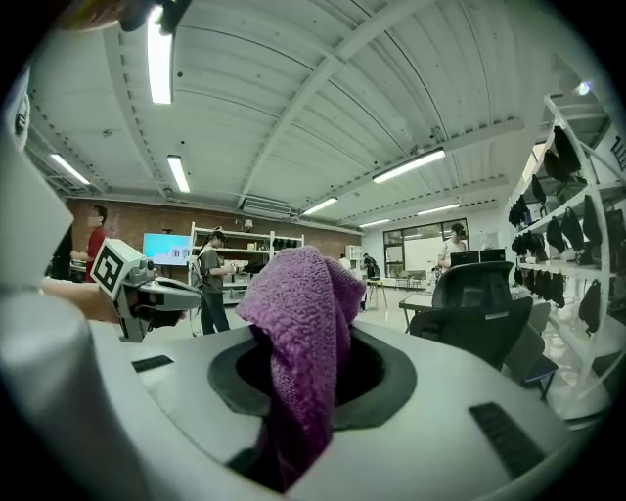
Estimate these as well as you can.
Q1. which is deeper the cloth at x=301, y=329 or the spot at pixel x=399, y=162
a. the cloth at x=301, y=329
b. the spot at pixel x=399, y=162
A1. b

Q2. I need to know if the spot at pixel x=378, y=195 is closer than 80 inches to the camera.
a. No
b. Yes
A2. a

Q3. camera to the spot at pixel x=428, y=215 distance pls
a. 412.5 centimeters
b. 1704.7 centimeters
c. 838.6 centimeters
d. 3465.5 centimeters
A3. a

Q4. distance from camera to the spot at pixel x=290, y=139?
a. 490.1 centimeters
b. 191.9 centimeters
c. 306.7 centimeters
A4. b

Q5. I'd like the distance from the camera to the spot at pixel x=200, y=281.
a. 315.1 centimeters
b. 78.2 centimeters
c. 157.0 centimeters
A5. c

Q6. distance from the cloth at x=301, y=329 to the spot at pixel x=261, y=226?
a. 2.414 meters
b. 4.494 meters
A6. b

